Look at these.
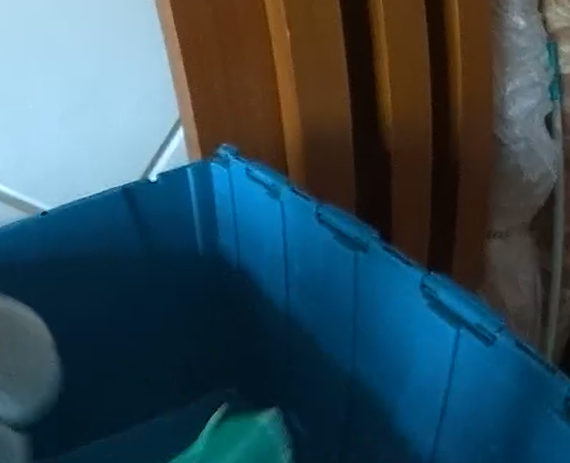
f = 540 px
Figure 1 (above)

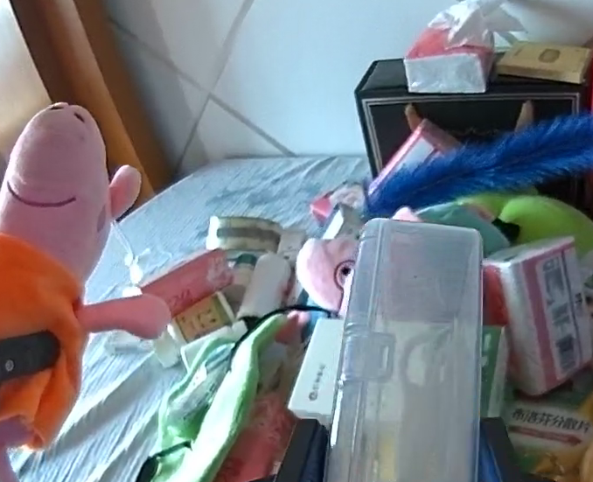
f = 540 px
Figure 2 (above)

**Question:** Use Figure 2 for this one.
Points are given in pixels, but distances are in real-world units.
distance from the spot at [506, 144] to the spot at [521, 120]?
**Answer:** A string stretched from the spot at [506, 144] to the spot at [521, 120] would measure 7.7 centimeters.

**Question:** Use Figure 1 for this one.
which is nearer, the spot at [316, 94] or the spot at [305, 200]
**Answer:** Of the spot at [316, 94] and the spot at [305, 200], the lower depth value goes to the spot at [305, 200].

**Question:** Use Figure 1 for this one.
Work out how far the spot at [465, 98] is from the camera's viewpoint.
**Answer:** From the lens, the spot at [465, 98] is about 84.5 centimeters away.

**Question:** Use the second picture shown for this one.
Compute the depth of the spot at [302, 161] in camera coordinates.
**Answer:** The depth of the spot at [302, 161] is 96.2 centimeters.

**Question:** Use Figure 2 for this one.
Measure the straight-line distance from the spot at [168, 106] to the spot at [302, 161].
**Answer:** The direct distance between the spot at [168, 106] and the spot at [302, 161] works out to 32.8 centimeters.

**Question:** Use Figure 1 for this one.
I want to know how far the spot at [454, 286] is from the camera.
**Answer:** As far as I can tell, the spot at [454, 286] is 33.7 centimeters from the camera.

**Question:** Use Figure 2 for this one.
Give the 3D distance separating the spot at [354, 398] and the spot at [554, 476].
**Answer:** The direct distance between the spot at [354, 398] and the spot at [554, 476] works out to 33.4 centimeters.

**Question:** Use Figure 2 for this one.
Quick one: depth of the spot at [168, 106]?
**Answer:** The range from the camera to the spot at [168, 106] is 107.4 centimeters.

